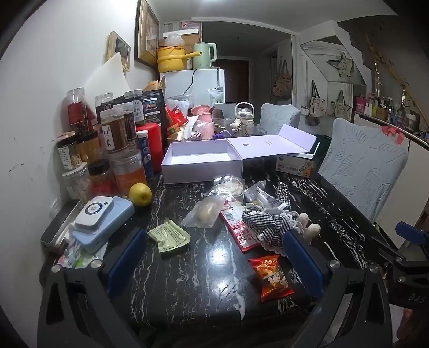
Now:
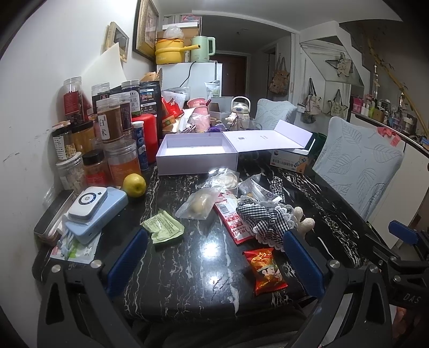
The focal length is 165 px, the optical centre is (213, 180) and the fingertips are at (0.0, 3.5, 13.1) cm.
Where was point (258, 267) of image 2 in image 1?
[264, 274]
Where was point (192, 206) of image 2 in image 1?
[198, 215]
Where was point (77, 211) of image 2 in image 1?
[83, 221]
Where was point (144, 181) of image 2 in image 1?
[150, 190]
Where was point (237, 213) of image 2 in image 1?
[243, 221]
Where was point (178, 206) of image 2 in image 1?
[184, 215]
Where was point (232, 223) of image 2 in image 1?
[238, 231]
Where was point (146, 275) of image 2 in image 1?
[152, 283]
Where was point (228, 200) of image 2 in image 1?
[233, 207]
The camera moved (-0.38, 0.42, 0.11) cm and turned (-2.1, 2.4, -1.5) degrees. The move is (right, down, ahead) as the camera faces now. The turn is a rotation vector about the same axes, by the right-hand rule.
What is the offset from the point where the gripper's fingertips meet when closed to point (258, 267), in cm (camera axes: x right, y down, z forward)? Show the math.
Same point in image 1: (264, 274)
Lens distortion: too large to triangulate
Depth ≈ 18.6 cm
Right of the camera ≈ 5.9 cm
Down from the camera ≈ 11.1 cm
From the fingertips = (right, down, depth) - fingertips = (5.9, 11.1, 18.6) - (0.0, 3.5, 13.1) = (5.9, 7.6, 5.5) cm
Between the fingers? no
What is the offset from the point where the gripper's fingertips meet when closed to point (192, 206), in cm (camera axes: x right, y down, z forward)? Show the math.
Same point in image 1: (198, 215)
Lens distortion: small
With the camera's turn undone = (198, 215) rotated by (2.1, -2.4, 1.5) degrees = (190, 208)
Shift in x = 190 - 192 = -2 px, too small to triangulate
Depth ≈ 29.7 cm
Right of the camera = (x - centre x) · depth / focal length = (192 - 213) · 29.7 / 165 = -3.8 cm
Down from the camera = (y - centre y) · depth / focal length = (206 - 180) · 29.7 / 165 = 4.7 cm
From the fingertips = (right, down, depth) - fingertips = (-3.8, 4.7, 29.7) - (0.0, 3.5, 13.1) = (-3.8, 1.2, 16.6) cm
Between the fingers? no
